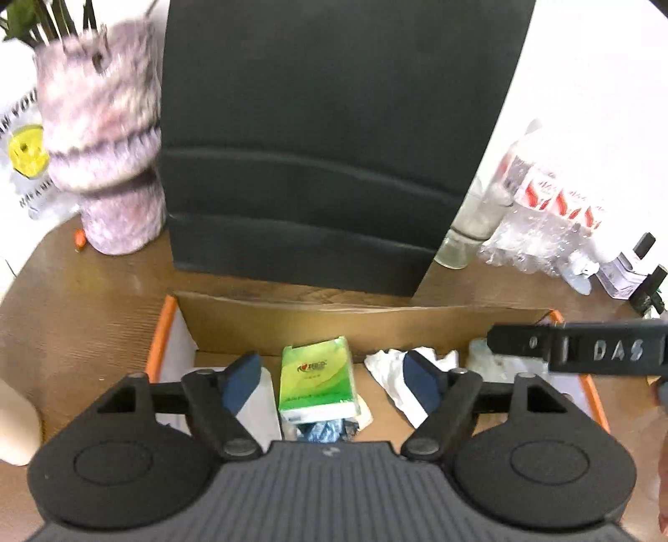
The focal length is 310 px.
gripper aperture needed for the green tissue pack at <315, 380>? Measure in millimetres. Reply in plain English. From the image, the width of the green tissue pack at <315, 380> is estimated at 49 mm.
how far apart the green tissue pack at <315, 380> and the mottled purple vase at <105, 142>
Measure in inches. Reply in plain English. The direct distance between the green tissue pack at <315, 380> and the mottled purple vase at <105, 142> works out to 9.9 in.
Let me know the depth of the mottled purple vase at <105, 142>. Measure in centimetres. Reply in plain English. The mottled purple vase at <105, 142> is at a depth of 18.6 cm.
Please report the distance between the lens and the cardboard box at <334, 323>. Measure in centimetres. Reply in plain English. From the viewpoint of this photo, the cardboard box at <334, 323> is 21.9 cm away.
